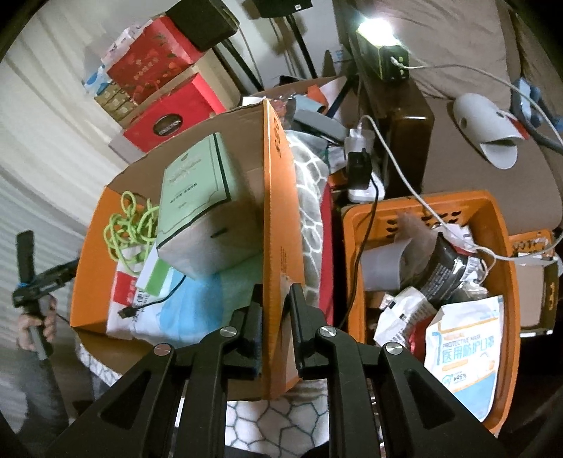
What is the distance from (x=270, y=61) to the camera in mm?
771

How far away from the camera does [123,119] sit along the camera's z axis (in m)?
0.596

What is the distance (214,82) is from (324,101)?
381 mm

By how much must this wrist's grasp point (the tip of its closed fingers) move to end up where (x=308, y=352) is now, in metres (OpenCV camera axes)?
(0.011, 0.008, -0.057)

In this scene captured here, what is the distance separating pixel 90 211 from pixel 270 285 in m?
0.710

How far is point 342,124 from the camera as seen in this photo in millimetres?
505

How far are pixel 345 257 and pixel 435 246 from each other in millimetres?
114

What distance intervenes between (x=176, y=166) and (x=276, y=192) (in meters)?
0.135

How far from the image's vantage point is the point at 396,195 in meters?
0.385

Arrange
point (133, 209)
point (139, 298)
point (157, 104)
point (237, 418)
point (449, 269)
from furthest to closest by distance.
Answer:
1. point (157, 104)
2. point (133, 209)
3. point (139, 298)
4. point (449, 269)
5. point (237, 418)

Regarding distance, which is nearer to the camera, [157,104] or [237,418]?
[237,418]

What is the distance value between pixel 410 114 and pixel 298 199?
227mm

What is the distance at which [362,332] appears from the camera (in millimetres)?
219

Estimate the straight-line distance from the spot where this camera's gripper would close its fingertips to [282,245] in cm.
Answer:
3.0

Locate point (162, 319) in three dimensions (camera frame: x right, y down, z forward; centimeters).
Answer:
(-12.7, 9.5, 20.3)

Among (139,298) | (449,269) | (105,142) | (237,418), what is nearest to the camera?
(237,418)

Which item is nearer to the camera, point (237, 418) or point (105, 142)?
point (237, 418)

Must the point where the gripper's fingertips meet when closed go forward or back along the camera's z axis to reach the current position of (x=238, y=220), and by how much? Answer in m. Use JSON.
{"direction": "forward", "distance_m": 0.032}

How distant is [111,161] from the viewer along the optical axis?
1.814ft

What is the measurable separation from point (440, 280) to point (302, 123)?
0.481m

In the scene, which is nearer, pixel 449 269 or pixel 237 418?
pixel 237 418

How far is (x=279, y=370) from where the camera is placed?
0.308ft

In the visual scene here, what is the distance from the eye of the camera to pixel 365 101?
429 mm

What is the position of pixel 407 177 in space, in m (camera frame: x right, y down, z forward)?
(0.245, -0.107, 0.341)

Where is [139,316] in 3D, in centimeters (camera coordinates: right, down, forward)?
(-16.9, 10.1, 21.5)

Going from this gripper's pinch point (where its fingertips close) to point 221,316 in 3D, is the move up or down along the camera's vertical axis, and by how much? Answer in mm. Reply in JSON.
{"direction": "down", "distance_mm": 38}

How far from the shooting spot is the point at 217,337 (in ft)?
0.244
